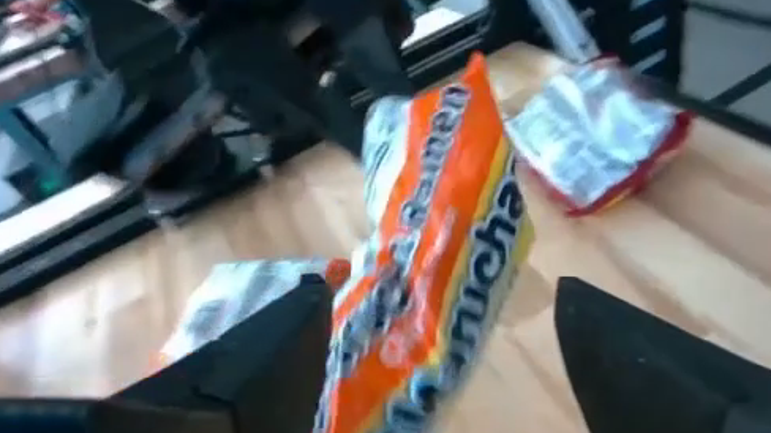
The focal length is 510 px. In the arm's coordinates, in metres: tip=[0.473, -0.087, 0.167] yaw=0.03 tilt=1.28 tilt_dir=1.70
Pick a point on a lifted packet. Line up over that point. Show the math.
Lifted packet: pixel (425, 261)
Going straight down, the gripper lands at: (471, 347)
Gap right in the picture ≈ -0.006 m
Gap up in the picture ≈ 0.015 m
Picture right, in the arm's axes = (cos(yaw), sin(yaw)) = (cos(0.03), sin(0.03)) = (1.000, 0.030)
Picture up, in the arm's axes = (-sin(yaw), cos(yaw)) = (-0.030, 1.000)
Move = gap right × picture right + gap up × picture up = -0.006 × (1.000, 0.030) + 0.015 × (-0.030, 1.000) = (-0.006, 0.015) m
Goal = tip + move = (0.473, -0.087) + (-0.006, 0.015) = (0.467, -0.072) m
Distance to move = √((-0.006)² + 0.015²) = 0.016 m
Lined up before the move (within 0.02 m)? 0.016 < 0.02, so yes
